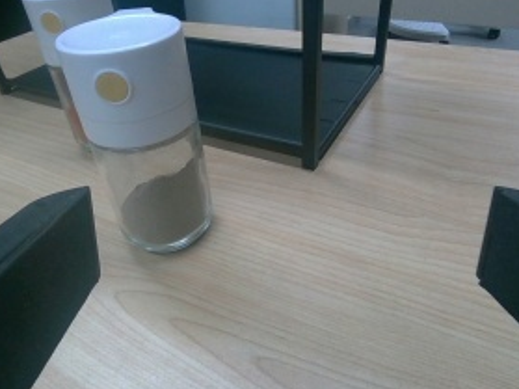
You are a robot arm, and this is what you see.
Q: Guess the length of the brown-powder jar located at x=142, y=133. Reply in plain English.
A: Measured end to end, the brown-powder jar located at x=142, y=133 is approximately 0.141 m.
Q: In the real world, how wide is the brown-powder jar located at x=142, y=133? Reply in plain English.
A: The brown-powder jar located at x=142, y=133 measures 0.060 m across.
